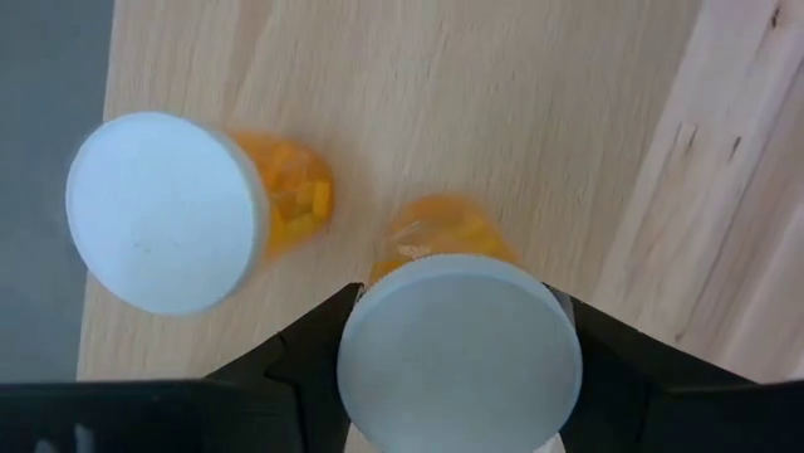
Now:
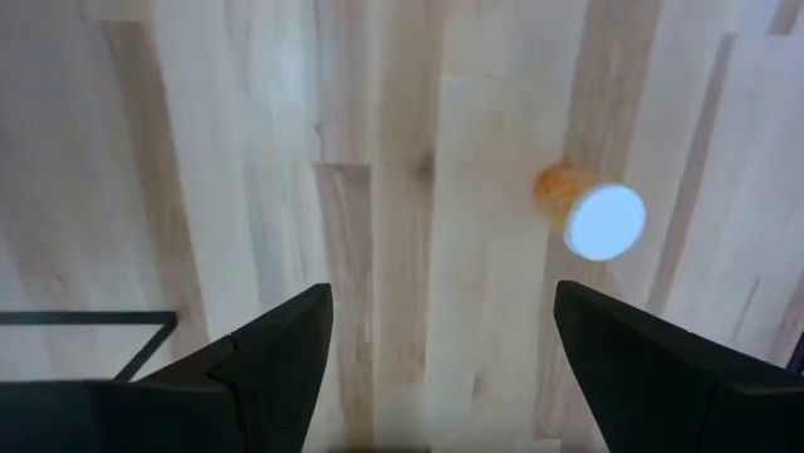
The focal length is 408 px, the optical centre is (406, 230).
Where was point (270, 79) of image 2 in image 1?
[660, 285]
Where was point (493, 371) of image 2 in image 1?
out of view
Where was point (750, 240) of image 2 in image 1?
out of view
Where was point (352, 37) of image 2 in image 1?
[752, 272]
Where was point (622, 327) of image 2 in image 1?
on the gripper
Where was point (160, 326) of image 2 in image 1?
out of view
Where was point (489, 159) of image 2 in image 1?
out of view
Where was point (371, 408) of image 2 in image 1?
out of view
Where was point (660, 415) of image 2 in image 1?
on the gripper
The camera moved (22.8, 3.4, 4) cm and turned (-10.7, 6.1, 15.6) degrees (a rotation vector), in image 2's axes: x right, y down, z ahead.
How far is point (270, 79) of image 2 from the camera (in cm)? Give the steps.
In image 1: (660, 285)
Lens distortion: small
Corrected for the turn = (660, 285) rotated by (10.7, -6.1, -15.6) degrees = (600, 147)
Parallax in x = 600 − 270 = 330 px
Pixels from centre = 600 − 406 = 194 px
Depth = (focal length × move right − pixels from centre × move ahead) / parallax = (408 × 22.8 − 194 × 4) / 330 = (9302.4 − 776) / 330 = 8526.4 / 330 = 25.8 cm
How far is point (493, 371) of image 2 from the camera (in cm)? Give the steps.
In image 1: out of view, so can't triangulate
Depth ≈ 34.2 cm
